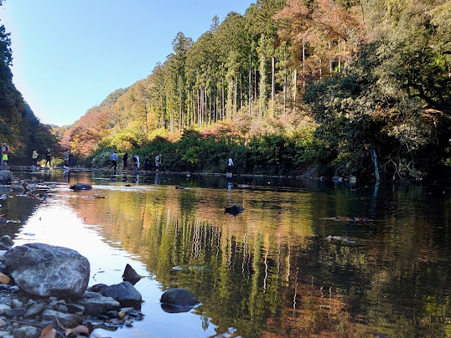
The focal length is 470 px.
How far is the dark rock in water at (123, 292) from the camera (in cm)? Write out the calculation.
Endpoints: (105, 286), (138, 305)
Actual span ≈ 30.8 cm
Span in the image = sqrt((138 - 105)^2 + (305 - 286)^2) = 38 px
Distance from the camera = focal length * actual span / span in the image = 470 * 30.8 / 38 = 380.9 cm
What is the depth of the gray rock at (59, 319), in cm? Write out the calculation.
Endpoints: (41, 315), (82, 323)
Actual span ≈ 27.2 cm
Span in the image = sqrt((82 - 41)^2 + (323 - 315)^2) = 42 px
Distance from the camera = focal length * actual span / span in the image = 470 * 27.2 / 42 = 304.4 cm
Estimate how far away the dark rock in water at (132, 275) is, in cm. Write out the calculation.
Endpoints: (125, 265), (140, 280)
Actual span ≈ 19.4 cm
Span in the image = sqrt((140 - 125)^2 + (280 - 265)^2) = 21 px
Distance from the camera = focal length * actual span / span in the image = 470 * 19.4 / 21 = 434.2 cm
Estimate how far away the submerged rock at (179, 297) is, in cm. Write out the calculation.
Endpoints: (160, 299), (198, 301)
Actual span ≈ 30.5 cm
Span in the image = sqrt((198 - 160)^2 + (301 - 299)^2) = 38 px
Distance from the camera = focal length * actual span / span in the image = 470 * 30.5 / 38 = 377.2 cm
